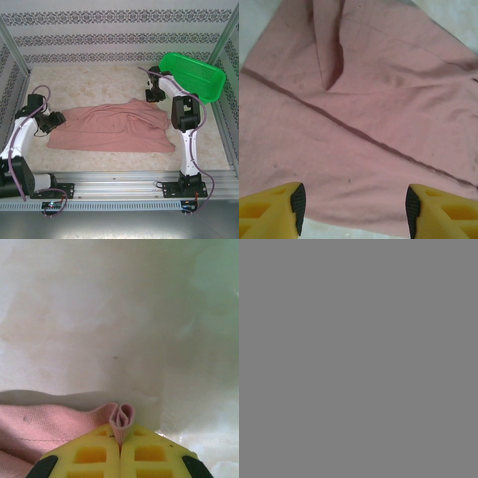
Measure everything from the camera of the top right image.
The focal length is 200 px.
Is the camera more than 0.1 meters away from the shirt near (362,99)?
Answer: Yes.
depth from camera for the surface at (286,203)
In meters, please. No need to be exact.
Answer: 0.07 meters.
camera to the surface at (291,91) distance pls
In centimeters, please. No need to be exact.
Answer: Close to 18 centimeters.
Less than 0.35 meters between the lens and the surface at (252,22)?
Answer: Yes.
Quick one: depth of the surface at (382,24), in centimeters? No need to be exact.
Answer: It's about 19 centimeters away.
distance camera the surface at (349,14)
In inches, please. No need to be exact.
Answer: I'd estimate 7 inches.
